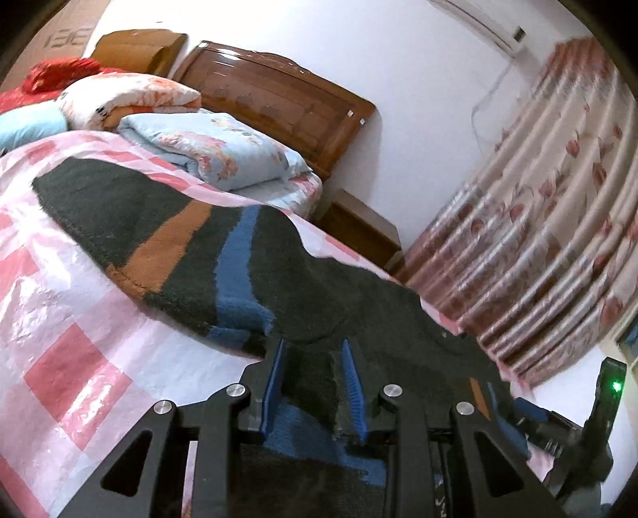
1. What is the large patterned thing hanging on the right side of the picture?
It is a curtain.
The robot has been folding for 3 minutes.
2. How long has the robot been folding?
It has been folding for 3 minutes.
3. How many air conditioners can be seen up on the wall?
There is one air conditioner.
4. What's the z-distance of the dark knit sweater located at (278, 275) from the camera, in mm? Just the number.
198
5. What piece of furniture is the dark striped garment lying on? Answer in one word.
Bed
6. Estimate depth: the surface at (485, 359). Use mm. Just the number.
323
